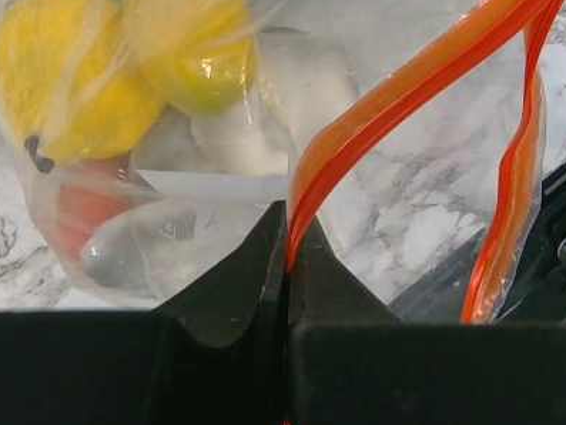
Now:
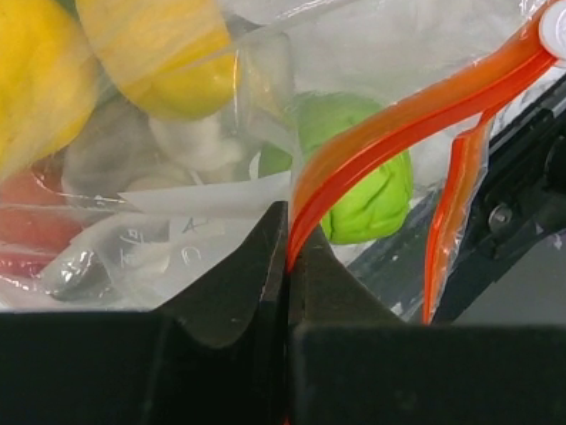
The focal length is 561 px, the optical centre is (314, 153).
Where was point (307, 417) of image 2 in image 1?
on the gripper
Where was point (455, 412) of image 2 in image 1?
on the gripper
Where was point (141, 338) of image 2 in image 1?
on the gripper
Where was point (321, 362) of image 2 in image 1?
on the gripper
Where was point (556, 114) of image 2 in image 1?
out of view
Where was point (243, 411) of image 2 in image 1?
on the gripper
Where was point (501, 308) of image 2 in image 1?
out of view
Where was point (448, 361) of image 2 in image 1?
on the gripper
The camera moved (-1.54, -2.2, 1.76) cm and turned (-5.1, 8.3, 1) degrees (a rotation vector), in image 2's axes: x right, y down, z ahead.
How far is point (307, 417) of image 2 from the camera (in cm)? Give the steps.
Same point in image 1: it moves with the camera, so can't triangulate
Depth ≈ 2.9 cm
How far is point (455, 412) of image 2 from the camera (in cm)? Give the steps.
Same point in image 1: it moves with the camera, so can't triangulate
Depth ≈ 2.9 cm
